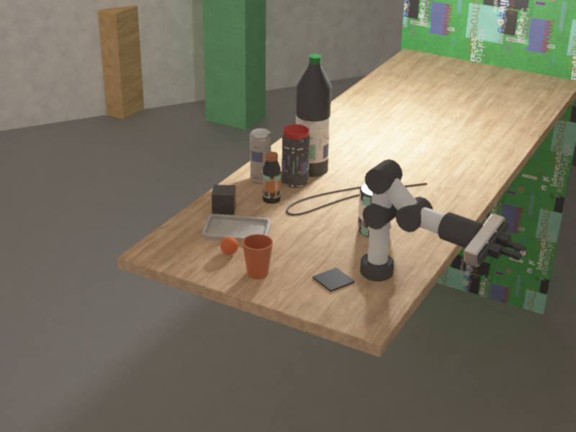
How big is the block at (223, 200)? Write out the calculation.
Real span: about 6.9 cm
Endpoints: (223, 185), (223, 214)
Span in pixels = 214 - 185 = 29 px
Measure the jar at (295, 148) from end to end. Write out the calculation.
Real span: about 15.8 cm
Endpoints: (295, 124), (295, 187)
Span in pixels = 187 - 124 = 63 px
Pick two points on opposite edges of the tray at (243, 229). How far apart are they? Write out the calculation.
Real span: about 15.3 cm
Endpoints: (205, 226), (269, 231)
Span in pixels = sqrt((269 - 205)^2 + (231 - 226)^2) = 64 px
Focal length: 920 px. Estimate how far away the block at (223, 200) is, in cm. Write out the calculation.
Distance = focal length * real span / span in pixels = 920 * 6.9 / 29 = 218.9 cm
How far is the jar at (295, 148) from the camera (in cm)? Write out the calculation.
Distance = focal length * real span / span in pixels = 920 * 15.8 / 63 = 230.7 cm
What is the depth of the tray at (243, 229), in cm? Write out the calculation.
Distance = focal length * real span / span in pixels = 920 * 15.3 / 64 = 219.9 cm
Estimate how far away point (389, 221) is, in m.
1.897
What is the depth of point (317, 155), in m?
2.356
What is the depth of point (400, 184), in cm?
186.0
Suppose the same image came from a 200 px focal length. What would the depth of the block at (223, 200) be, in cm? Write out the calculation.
Distance = focal length * real span / span in pixels = 200 * 6.9 / 29 = 47.6 cm
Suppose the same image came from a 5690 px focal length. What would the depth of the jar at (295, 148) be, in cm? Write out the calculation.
Distance = focal length * real span / span in pixels = 5690 * 15.8 / 63 = 1427.0 cm
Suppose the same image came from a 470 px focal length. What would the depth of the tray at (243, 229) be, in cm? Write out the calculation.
Distance = focal length * real span / span in pixels = 470 * 15.3 / 64 = 112.4 cm
